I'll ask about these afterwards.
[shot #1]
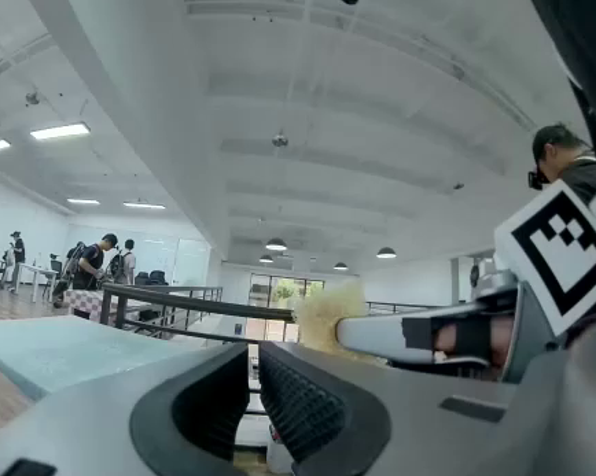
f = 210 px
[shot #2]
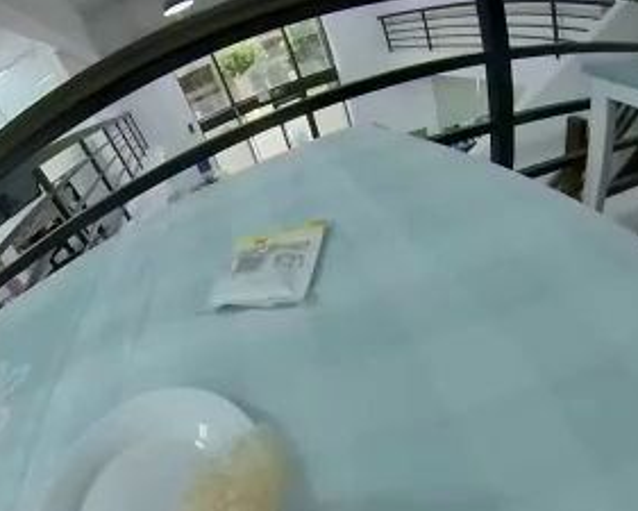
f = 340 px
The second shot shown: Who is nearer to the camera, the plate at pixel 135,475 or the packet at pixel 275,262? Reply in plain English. It looks like the plate is nearer.
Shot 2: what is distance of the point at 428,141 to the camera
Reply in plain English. Looks like 0.45 m.
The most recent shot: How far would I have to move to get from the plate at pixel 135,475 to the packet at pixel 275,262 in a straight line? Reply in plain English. It comes to 0.19 m.
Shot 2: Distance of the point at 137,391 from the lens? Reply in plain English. That's 0.21 m.
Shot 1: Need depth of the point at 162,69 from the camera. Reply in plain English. Around 1.21 m.
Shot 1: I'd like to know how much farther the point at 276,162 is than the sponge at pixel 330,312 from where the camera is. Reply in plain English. About 3.73 m.
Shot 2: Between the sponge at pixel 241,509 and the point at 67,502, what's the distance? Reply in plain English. Roughly 0.15 m.
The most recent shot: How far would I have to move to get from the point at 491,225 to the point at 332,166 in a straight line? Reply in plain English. 0.23 m
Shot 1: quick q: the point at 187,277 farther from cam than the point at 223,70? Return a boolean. true
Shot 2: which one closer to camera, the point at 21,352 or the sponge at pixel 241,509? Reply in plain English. The sponge at pixel 241,509 is in front.
